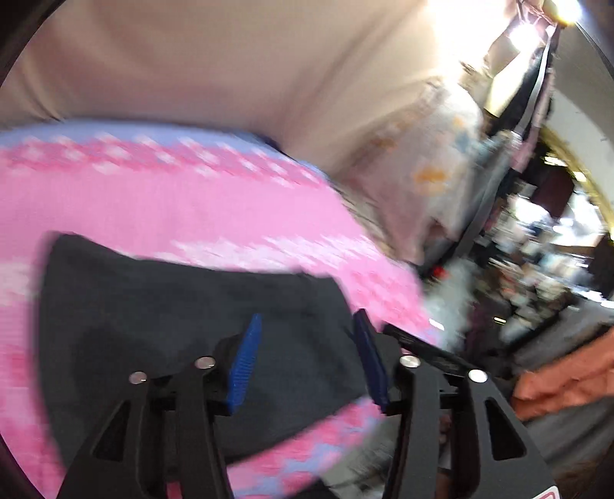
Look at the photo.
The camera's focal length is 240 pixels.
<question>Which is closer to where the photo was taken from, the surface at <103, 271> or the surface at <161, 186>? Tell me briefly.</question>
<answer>The surface at <103, 271>, it seems.</answer>
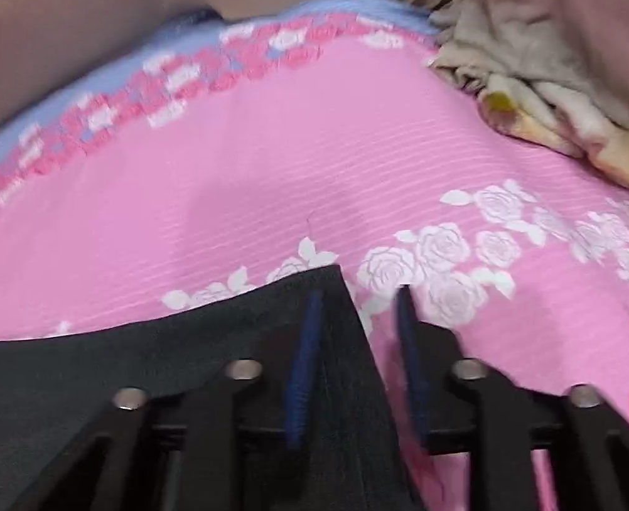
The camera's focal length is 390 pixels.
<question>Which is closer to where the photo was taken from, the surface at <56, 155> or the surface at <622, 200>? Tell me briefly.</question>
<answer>The surface at <622, 200>, it seems.</answer>
